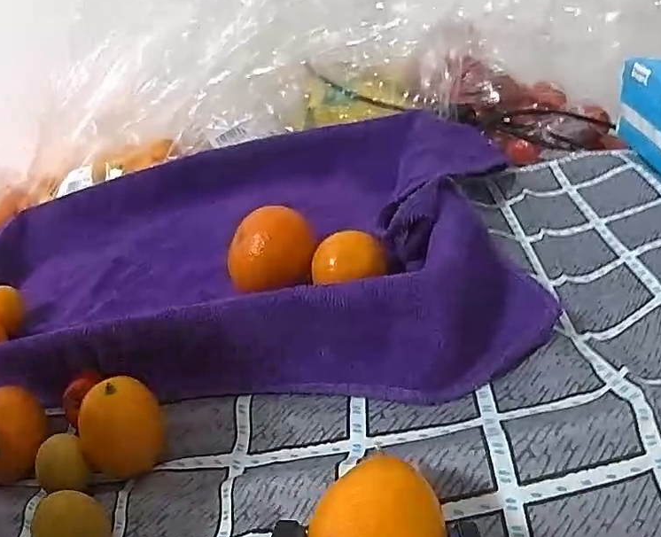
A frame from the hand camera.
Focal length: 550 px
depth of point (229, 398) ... 19.7 cm
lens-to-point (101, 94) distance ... 44.8 cm
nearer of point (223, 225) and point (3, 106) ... point (223, 225)
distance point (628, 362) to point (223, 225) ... 24.7 cm
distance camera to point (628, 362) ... 16.7 cm
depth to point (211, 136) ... 39.6 cm
